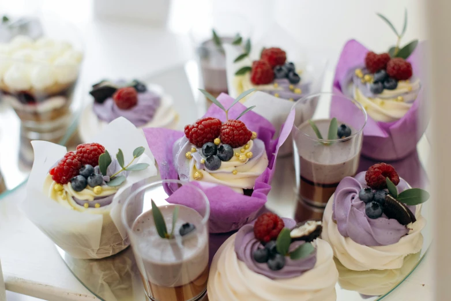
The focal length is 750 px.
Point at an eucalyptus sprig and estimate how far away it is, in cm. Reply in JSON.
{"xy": [235, 102], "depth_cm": 49.3}
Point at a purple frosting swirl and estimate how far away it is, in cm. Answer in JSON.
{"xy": [359, 218], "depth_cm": 46.9}
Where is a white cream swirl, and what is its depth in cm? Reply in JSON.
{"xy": [371, 254], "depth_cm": 46.9}
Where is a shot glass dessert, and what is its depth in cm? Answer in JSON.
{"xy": [170, 239], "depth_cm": 43.3}
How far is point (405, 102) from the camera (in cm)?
54.9
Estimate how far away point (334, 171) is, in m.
0.513
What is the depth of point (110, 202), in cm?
46.7
